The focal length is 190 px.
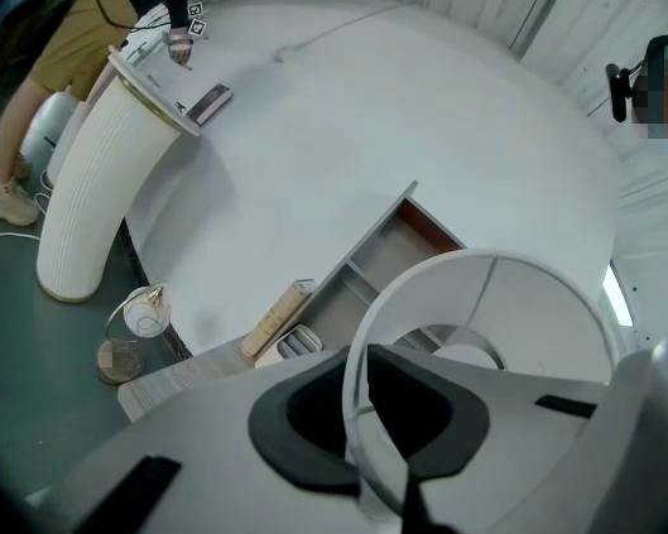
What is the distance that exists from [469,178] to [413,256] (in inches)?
14.13

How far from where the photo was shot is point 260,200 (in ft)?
2.101

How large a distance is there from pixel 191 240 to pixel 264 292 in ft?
1.321

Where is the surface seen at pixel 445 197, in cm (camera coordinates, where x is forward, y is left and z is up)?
(53.6, -36.3, 22.8)

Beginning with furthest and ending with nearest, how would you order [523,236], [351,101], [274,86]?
[274,86] → [351,101] → [523,236]

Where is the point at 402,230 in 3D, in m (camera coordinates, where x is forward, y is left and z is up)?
(0.555, -0.210, 0.113)

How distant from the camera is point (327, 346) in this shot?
0.569 meters

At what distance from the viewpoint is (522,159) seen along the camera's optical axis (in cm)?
48.3

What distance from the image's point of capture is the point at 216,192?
67.9 cm

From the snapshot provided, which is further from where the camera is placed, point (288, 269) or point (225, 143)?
point (225, 143)

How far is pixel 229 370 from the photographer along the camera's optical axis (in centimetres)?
36.0

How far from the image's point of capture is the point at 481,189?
20.23 inches

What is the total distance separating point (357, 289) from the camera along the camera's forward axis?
557 mm

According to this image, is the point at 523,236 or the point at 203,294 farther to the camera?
the point at 203,294

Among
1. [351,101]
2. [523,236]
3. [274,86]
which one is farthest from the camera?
[274,86]

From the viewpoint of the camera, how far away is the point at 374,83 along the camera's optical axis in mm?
603

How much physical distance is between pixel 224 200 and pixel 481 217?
3.080 feet

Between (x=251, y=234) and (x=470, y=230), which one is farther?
(x=251, y=234)

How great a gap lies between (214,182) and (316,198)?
0.463 m

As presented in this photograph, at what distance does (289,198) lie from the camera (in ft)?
2.040

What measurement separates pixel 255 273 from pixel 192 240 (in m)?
0.338

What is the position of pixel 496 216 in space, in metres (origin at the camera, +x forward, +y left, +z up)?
(0.501, -0.555, 0.168)

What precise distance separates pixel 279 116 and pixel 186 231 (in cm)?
61.6
